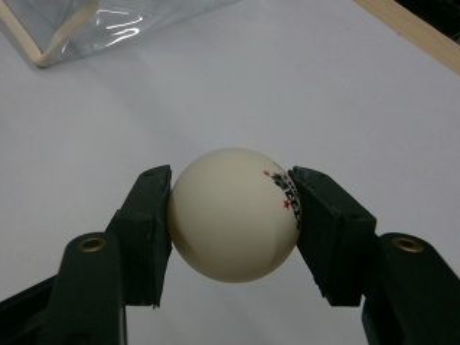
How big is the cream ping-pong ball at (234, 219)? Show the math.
Physical size ≈ 3.5 cm
Opposite edges: (234, 149), (234, 282)
Size in the image = 282 - 149 = 133 px
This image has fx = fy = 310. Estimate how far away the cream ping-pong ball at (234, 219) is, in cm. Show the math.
Distance from the camera = focal length · physical size / size in the image = 310 · 3.5 / 133 = 8.2 cm
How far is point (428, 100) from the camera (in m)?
0.291
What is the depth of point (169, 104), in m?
0.248
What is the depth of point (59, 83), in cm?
24.5
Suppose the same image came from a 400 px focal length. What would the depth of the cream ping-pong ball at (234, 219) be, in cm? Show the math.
Distance from the camera = focal length · physical size / size in the image = 400 · 3.5 / 133 = 10.5 cm
